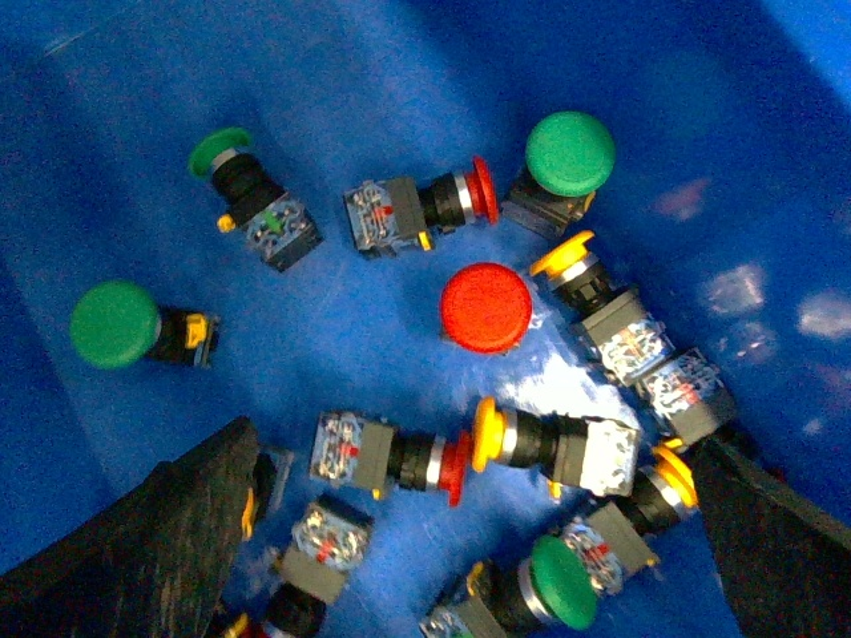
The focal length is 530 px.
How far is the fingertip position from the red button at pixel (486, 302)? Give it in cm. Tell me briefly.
The red button at pixel (486, 302) is 12.2 centimeters away.

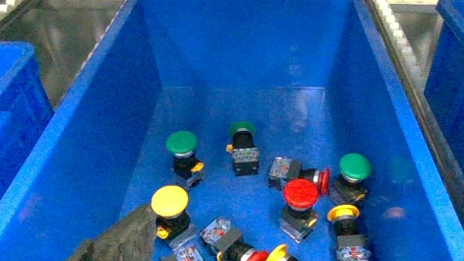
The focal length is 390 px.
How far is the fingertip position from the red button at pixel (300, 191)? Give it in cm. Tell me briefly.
The red button at pixel (300, 191) is 35.0 centimeters away.

